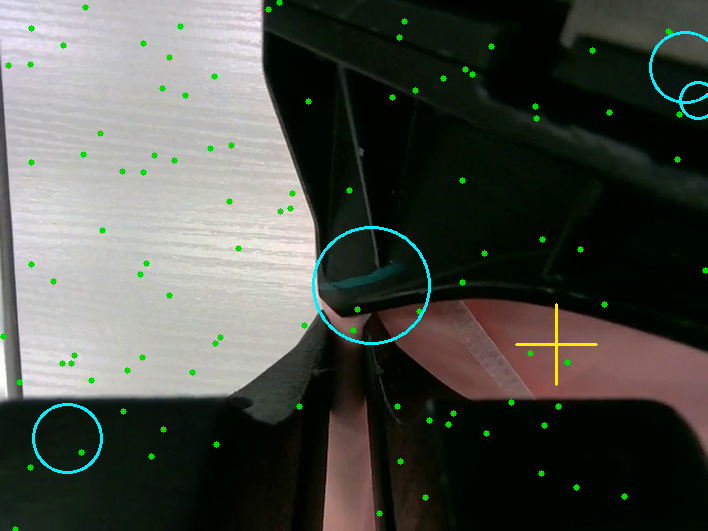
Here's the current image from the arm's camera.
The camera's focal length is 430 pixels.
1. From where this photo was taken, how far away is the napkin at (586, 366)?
around 0.153 m
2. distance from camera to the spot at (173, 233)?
around 0.157 m
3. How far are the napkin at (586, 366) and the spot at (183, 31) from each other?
around 0.181 m
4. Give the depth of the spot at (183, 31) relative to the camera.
around 0.143 m
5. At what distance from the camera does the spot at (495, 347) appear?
around 0.153 m
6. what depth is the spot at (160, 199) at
around 0.155 m
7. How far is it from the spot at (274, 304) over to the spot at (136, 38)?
around 0.103 m
